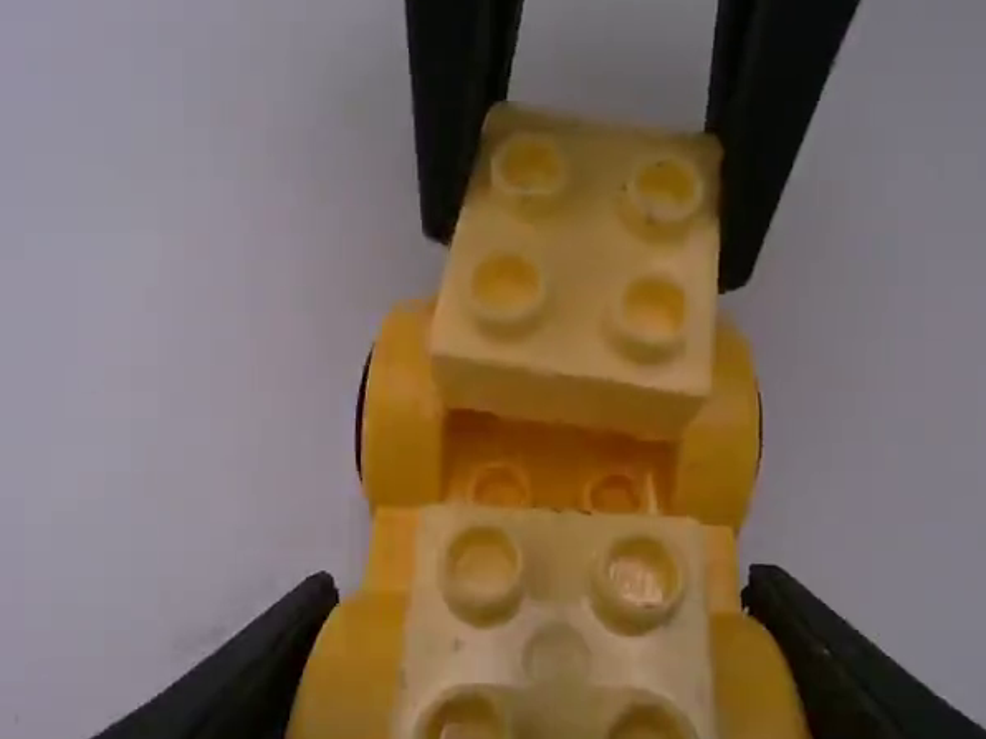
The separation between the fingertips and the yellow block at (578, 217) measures 5.6 cm.
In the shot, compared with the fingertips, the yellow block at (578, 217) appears higher.
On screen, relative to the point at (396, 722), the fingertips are higher.
